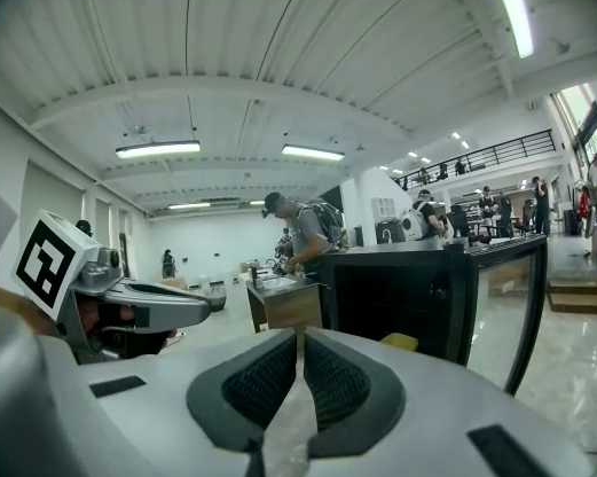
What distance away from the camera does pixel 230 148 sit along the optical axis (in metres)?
2.736

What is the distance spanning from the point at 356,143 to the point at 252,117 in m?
2.093

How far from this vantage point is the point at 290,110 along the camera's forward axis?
2.059m

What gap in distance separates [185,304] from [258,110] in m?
2.530

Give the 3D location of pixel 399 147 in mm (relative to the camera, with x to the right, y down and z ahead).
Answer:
(1975, -1805, 2913)

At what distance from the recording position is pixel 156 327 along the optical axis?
0.124 m

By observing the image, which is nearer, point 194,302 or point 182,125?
point 194,302

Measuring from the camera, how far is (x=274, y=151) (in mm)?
3142

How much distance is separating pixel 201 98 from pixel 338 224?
6.950 ft

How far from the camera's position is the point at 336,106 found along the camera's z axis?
1928 mm

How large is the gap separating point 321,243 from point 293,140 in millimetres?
2233

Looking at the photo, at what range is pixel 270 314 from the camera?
1.206m

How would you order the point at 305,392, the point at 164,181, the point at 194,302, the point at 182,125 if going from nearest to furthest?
the point at 194,302
the point at 305,392
the point at 182,125
the point at 164,181

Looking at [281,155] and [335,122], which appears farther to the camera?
[281,155]

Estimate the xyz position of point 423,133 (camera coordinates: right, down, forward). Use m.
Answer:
(2.249, -1.915, 2.464)

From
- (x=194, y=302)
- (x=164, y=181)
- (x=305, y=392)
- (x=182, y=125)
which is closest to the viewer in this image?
(x=194, y=302)

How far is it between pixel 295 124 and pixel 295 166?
1.395m

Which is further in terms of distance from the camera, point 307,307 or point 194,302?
point 307,307

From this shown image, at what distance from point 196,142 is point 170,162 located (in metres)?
1.257

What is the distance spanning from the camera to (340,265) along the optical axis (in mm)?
528

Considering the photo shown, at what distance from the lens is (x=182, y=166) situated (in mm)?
2801

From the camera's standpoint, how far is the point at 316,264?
5.267ft

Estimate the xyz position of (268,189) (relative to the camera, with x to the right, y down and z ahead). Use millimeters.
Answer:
(-892, -1463, 5067)
